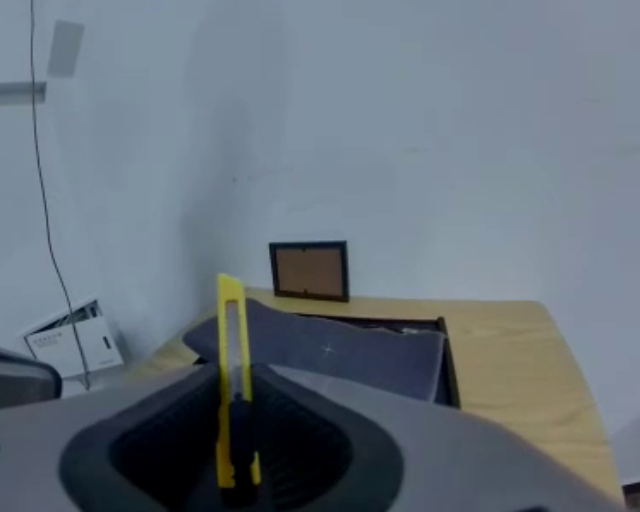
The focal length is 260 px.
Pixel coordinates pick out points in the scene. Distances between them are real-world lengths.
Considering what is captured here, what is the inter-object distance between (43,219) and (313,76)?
90.2cm

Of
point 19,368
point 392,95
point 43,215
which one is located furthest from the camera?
point 43,215

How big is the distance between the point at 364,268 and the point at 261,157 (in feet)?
0.90

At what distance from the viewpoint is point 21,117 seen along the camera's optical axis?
389mm

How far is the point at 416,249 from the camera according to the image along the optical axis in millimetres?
431

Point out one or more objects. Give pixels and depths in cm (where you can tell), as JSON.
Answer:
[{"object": "knife", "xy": [232, 347]}, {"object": "box", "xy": [350, 351], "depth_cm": 25.2}]

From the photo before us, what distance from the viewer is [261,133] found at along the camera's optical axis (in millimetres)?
434

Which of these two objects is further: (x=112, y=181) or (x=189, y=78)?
(x=112, y=181)

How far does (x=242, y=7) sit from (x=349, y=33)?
0.693 ft

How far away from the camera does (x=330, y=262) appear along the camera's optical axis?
47.5 cm

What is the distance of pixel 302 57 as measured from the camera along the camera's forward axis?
365 mm

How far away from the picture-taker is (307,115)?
40.2 cm

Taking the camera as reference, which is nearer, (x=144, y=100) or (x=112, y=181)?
(x=144, y=100)

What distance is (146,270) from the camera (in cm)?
67.8

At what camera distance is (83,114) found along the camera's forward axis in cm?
54.1

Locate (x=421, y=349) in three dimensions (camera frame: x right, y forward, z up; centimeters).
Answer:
(9.6, 24.1, -8.5)

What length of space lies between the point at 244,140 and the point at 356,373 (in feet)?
1.40

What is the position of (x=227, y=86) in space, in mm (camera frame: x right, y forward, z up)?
(-158, 416, 327)
